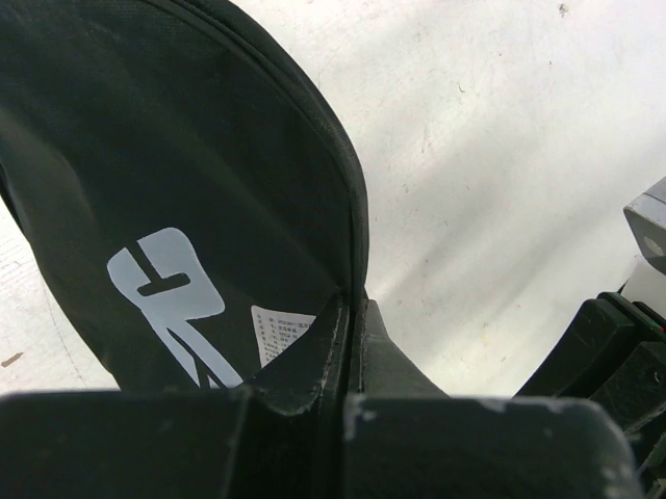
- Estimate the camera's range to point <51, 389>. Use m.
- about 0.310 meters
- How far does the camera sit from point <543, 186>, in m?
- about 0.438 meters
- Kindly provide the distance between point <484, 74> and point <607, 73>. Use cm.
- about 16.7 centimeters
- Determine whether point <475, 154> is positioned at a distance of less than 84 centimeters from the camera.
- yes
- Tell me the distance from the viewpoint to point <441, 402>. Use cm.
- about 3.3 centimeters
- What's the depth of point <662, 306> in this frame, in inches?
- about 7.3 inches
